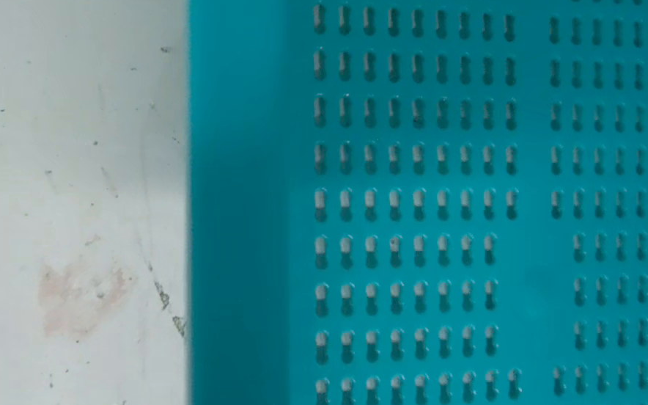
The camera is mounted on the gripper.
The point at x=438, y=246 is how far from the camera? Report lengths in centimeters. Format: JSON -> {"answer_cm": 18.8}
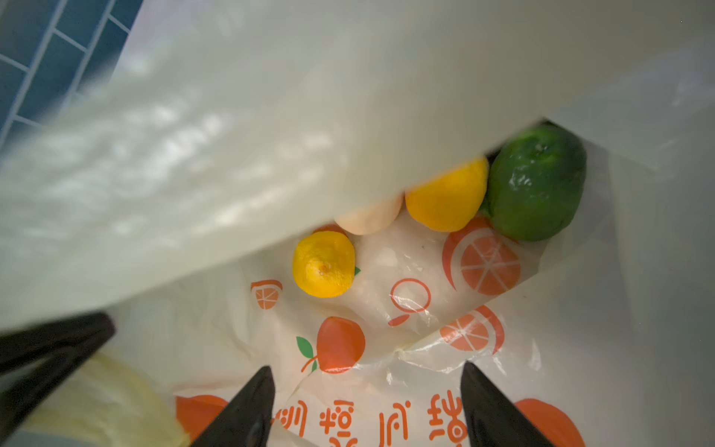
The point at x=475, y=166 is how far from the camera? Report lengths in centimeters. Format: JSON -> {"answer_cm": 16.3}
